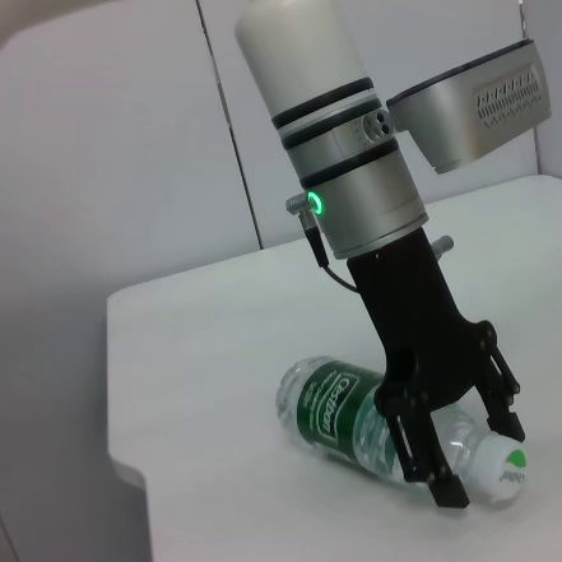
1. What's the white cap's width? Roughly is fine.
3cm or so.
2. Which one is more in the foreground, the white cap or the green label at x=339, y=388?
Should be the white cap.
